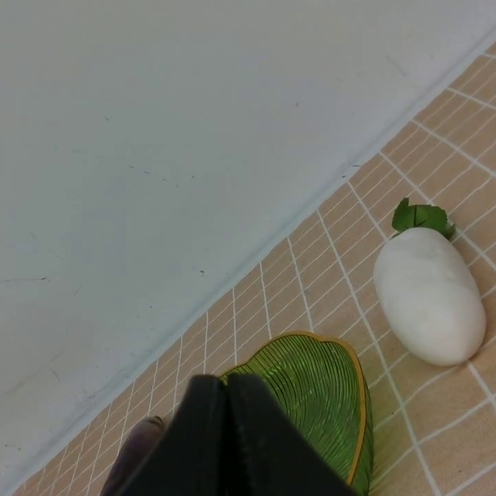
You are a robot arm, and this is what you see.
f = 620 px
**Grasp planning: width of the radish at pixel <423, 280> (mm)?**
55

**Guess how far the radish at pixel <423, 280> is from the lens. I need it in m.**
0.372

